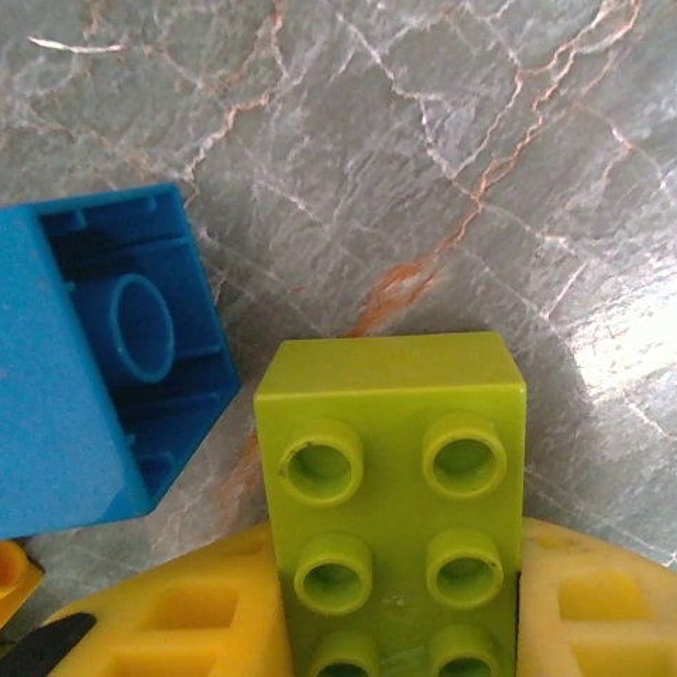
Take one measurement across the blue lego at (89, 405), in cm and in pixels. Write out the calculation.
Physical span ≈ 3.2 cm
Edges: (60, 200), (107, 523)
Span in the image = sqrt((107 - 60)^2 + (523 - 200)^2) = 326 px
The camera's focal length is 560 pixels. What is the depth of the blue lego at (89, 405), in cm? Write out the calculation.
Depth = focal length * physical span / span in the image = 560 * 3.2 / 326 = 5.5 cm
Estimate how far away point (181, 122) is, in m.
0.073
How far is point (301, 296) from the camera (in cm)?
8.0
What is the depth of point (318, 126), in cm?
7.3
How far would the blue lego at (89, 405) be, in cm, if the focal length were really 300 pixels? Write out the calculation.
Depth = focal length * physical span / span in the image = 300 * 3.2 / 326 = 2.9 cm
